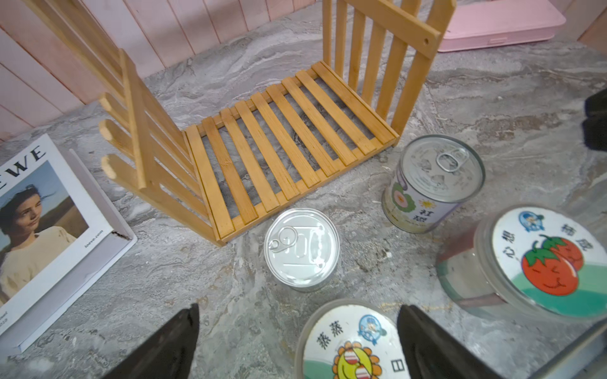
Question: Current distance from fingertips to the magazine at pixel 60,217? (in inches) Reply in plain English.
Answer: I estimate 14.7 inches.

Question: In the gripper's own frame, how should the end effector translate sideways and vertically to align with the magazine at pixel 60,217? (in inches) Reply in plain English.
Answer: The gripper should go 12.6 inches left and 2.7 inches down.

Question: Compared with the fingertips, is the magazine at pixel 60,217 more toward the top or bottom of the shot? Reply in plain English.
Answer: The magazine at pixel 60,217 is closer to the top edge than the fingertips.

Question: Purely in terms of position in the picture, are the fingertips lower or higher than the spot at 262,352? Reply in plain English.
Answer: The fingertips are higher in the picture.

